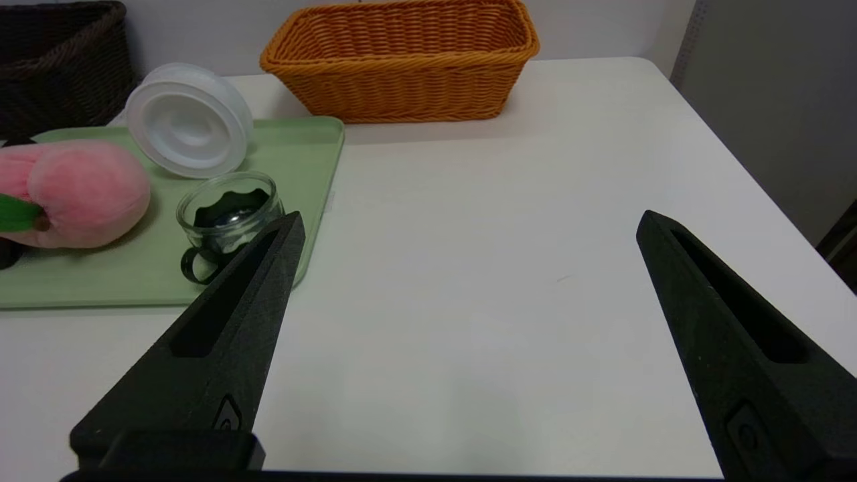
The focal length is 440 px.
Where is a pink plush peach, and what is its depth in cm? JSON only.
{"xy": [82, 178], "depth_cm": 32.9}
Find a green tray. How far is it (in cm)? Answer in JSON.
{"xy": [126, 273], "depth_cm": 35.4}
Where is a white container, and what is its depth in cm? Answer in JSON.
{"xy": [189, 116], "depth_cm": 40.8}
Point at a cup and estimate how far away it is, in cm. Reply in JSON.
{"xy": [233, 205], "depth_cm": 36.9}
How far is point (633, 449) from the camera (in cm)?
24.0
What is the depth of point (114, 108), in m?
0.559
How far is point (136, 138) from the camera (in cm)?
40.7
